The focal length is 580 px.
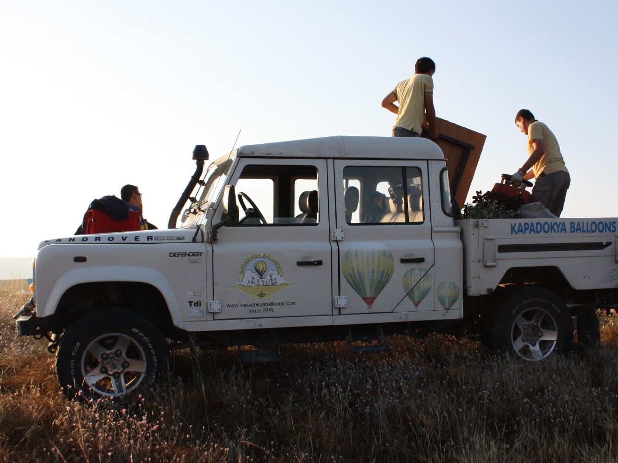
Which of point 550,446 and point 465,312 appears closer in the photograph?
point 550,446

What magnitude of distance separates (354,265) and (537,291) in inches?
76.4

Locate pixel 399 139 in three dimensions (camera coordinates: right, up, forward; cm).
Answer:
(85, 86, 546)

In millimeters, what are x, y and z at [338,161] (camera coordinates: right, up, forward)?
(264, 629, 5215)

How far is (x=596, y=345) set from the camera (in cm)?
595

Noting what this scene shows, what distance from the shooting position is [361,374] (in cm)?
499

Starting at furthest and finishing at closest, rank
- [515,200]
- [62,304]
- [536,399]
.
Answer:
[515,200] > [62,304] > [536,399]

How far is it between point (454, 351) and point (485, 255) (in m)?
1.07

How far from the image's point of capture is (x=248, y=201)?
5255 millimetres

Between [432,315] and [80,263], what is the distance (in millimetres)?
3041

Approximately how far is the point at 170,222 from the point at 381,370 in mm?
2643

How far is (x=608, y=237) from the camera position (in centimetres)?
574

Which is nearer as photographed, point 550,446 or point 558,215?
point 550,446

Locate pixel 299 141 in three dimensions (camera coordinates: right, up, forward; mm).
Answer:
(-86, 803, 5221)

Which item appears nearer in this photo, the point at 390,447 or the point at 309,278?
the point at 390,447

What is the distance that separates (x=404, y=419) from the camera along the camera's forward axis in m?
4.03

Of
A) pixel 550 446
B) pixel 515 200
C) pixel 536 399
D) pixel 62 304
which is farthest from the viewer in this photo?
pixel 515 200

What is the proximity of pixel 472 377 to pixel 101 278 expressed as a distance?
3.09m

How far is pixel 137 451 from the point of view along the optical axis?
3.36 m

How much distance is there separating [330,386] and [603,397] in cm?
207

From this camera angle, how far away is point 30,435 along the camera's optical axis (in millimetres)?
3800

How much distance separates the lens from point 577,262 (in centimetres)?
564

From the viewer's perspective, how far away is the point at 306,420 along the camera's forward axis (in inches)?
161
